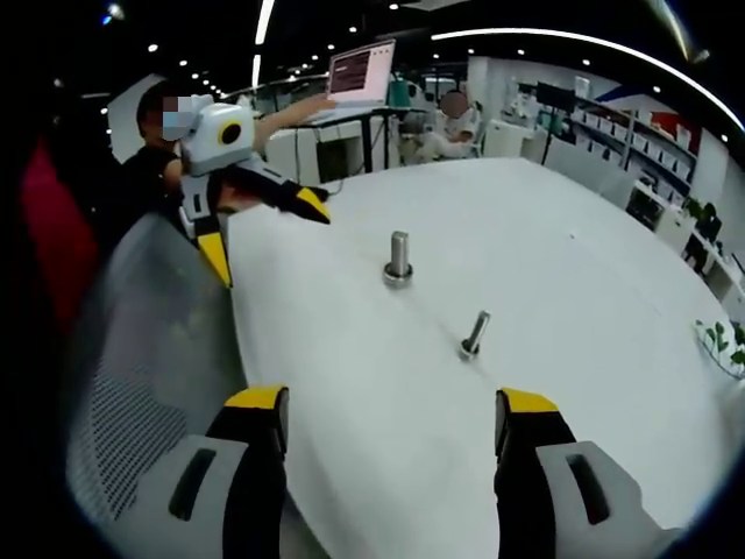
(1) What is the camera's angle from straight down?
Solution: ~48 degrees
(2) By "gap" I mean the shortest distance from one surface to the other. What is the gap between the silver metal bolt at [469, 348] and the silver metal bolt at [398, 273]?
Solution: ~10.1 cm
